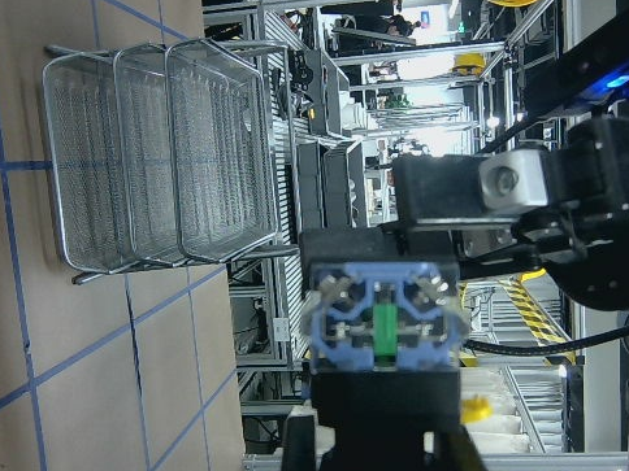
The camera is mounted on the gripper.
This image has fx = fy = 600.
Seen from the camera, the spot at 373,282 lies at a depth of 14.0 cm.
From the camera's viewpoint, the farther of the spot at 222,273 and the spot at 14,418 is the spot at 222,273.
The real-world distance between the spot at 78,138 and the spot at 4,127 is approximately 12.1 cm.
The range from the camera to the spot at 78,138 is 76.0 cm.
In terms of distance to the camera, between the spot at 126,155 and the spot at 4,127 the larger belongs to the spot at 126,155.
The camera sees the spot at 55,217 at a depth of 72.5 cm.
